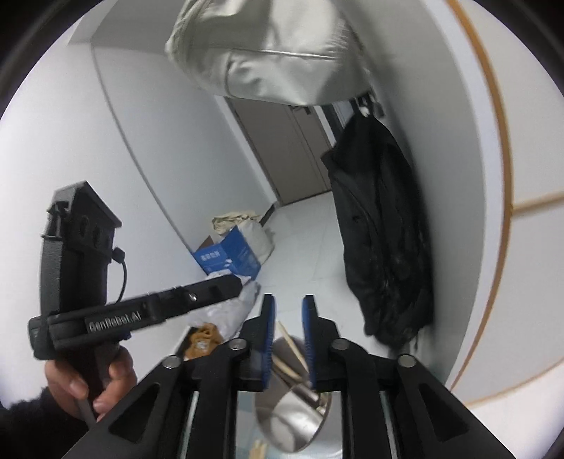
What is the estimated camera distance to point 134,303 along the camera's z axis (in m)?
0.079

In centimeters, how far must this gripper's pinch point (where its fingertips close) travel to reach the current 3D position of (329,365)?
6.0

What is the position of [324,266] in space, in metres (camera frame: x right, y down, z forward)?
(0.210, 0.128, 1.268)

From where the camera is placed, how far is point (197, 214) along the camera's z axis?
1.493 metres

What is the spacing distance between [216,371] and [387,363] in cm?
6.6

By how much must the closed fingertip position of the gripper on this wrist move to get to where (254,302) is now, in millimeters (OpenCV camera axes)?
(-205, 305, 1120)

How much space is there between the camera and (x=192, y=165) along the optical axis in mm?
1526

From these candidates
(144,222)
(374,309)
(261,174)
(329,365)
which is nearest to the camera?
(329,365)

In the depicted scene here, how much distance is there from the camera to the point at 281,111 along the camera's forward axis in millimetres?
1938

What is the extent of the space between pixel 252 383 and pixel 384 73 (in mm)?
297

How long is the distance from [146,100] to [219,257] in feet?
4.505

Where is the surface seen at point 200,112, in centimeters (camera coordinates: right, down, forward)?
(-84.8, -127.0, 169.1)

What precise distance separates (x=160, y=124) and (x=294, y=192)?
1617mm

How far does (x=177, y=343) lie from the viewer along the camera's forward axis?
1.087m

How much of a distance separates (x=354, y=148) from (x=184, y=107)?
194.1cm

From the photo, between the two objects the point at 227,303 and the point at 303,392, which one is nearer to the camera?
the point at 303,392

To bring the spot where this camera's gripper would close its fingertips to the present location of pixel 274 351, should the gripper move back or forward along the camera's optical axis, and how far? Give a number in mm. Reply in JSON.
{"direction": "forward", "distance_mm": 92}

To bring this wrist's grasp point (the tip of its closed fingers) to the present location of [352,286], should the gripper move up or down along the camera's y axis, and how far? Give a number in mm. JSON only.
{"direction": "down", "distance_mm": 30}

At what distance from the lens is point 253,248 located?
60.88 inches

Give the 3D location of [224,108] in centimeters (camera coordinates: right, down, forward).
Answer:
(-71.5, -150.5, 198.2)

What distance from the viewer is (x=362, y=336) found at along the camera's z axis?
76.7cm

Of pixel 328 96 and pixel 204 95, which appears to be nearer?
pixel 328 96

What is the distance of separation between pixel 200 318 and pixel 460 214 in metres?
1.308

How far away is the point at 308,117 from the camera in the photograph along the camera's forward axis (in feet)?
6.285

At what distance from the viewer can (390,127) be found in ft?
0.963

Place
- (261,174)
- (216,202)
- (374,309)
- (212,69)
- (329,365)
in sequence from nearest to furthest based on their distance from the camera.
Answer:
(329,365)
(212,69)
(374,309)
(216,202)
(261,174)

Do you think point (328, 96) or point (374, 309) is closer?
point (328, 96)
